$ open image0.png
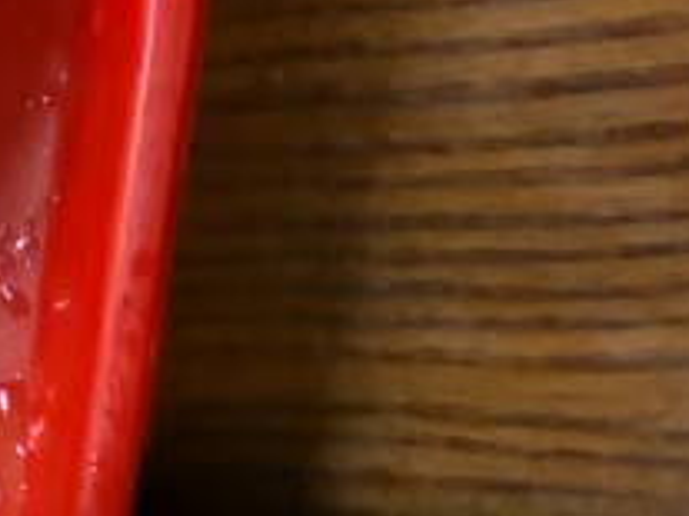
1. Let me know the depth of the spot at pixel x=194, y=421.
About 9 cm from the camera.
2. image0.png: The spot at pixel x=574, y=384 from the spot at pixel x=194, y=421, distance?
My estimate is 3 cm.
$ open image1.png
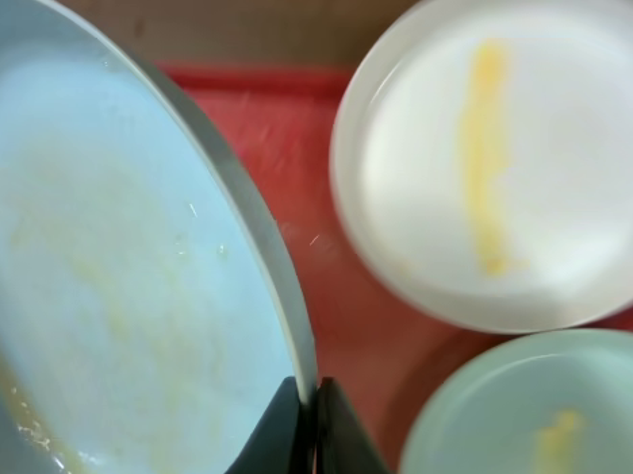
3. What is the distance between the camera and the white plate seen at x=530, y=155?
Depth: 25 cm.
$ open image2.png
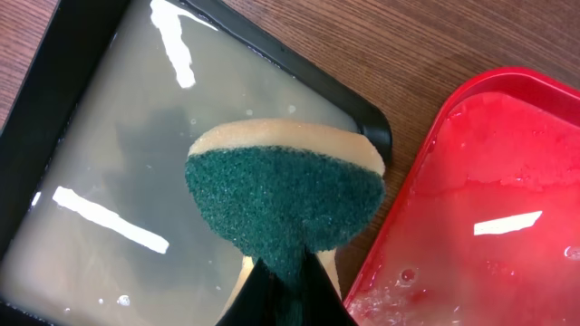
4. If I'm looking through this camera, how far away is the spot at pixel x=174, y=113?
20 cm or so.
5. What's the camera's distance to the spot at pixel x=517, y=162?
Around 21 cm.
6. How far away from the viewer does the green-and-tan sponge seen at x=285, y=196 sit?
Its depth is about 8 cm.
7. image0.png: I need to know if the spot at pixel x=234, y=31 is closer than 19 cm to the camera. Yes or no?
Yes
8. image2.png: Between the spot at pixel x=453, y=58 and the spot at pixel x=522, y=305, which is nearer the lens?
The spot at pixel x=453, y=58 sits closer.
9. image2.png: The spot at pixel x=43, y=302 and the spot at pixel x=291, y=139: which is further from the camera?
Probably the spot at pixel x=43, y=302.
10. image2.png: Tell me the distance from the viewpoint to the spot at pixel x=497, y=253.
I'd estimate 23 cm.
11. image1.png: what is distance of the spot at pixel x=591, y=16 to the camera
24 cm or so.
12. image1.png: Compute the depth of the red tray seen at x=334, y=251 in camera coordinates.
27 cm.
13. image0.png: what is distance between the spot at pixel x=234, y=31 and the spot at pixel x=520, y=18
They're about 2 cm apart.
